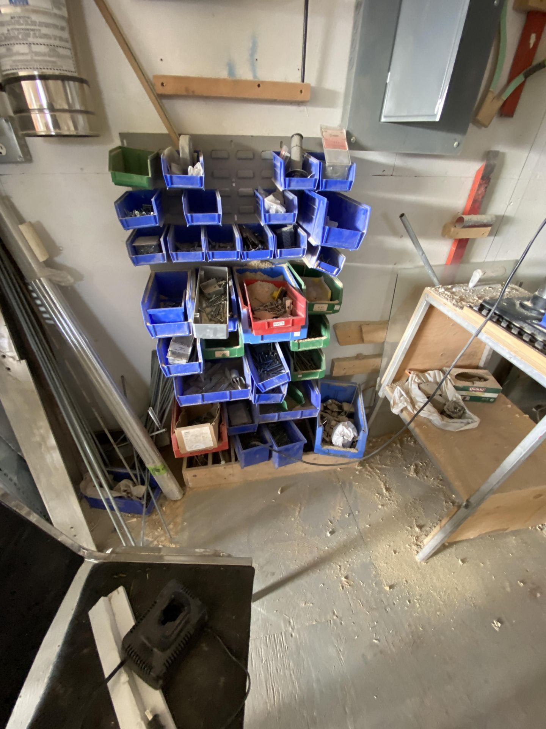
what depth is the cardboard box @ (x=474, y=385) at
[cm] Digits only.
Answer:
130.3
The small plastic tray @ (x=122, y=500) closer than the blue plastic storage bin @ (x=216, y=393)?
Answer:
no
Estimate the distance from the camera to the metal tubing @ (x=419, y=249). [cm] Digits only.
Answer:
119.6
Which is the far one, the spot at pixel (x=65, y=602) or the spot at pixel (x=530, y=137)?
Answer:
spot at pixel (x=530, y=137)
